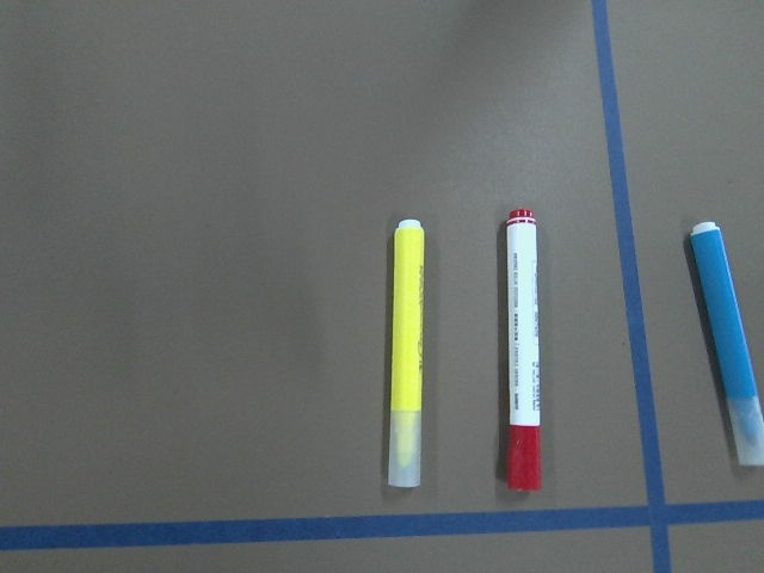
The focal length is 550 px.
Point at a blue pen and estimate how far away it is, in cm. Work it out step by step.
Location: (728, 339)
Edges: (703, 222), (756, 466)
Apparent size = √((756 − 703)² + (466 − 222)²) = 250 px
True size ≈ 13.7 cm
Distance from the camera = focal length × true size ÷ apparent size = 550 × 13.7 ÷ 250 = 30.1 cm
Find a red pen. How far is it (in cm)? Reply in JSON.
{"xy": [525, 349], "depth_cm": 28.3}
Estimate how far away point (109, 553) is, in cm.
25.2
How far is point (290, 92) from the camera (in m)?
0.31
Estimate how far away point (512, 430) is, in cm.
27.9
